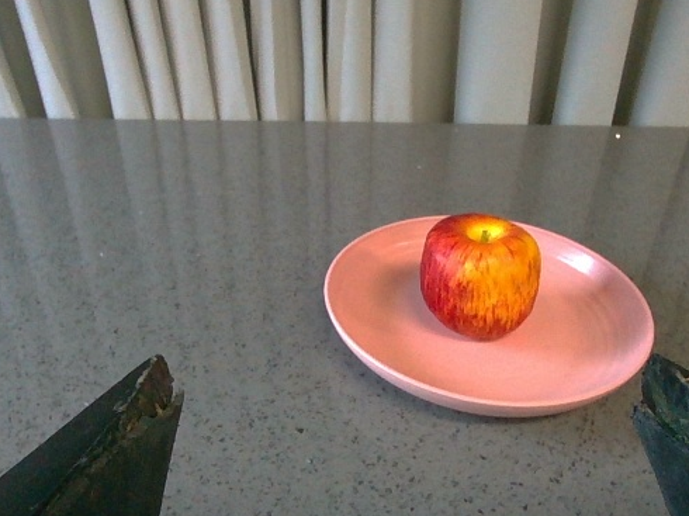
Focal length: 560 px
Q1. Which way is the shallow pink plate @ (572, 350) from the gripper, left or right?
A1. Right

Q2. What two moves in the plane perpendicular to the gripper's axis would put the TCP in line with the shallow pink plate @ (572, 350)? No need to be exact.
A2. 5 inches right, 6 inches down

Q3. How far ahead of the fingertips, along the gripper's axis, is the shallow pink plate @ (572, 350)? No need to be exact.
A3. 7 inches

